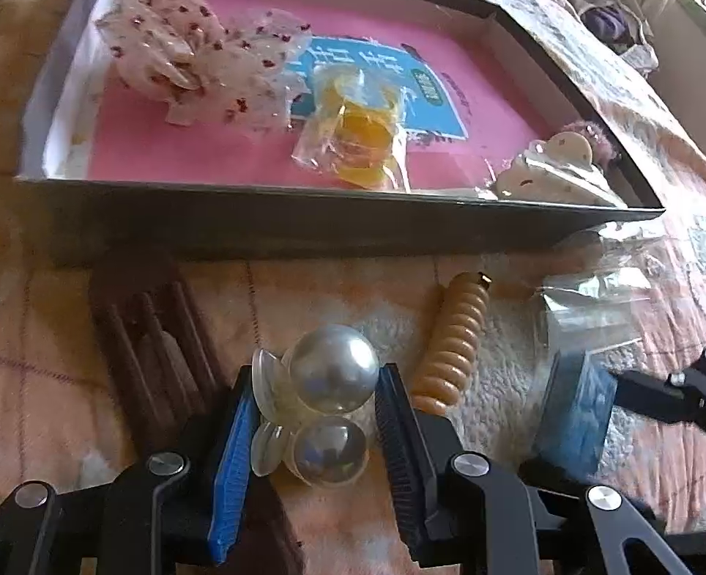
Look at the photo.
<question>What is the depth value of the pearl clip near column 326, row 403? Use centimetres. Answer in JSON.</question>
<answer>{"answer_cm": 10.6}</answer>
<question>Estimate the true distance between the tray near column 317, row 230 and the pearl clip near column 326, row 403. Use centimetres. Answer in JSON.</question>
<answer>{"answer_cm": 5.8}</answer>
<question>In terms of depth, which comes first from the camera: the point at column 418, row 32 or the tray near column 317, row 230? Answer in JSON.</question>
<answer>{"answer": "tray near column 317, row 230"}</answer>
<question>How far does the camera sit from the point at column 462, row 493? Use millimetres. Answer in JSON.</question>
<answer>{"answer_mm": 75}</answer>
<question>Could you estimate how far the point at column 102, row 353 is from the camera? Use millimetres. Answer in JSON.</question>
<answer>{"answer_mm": 118}</answer>
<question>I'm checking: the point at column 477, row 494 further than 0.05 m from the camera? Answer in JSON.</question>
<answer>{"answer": true}</answer>
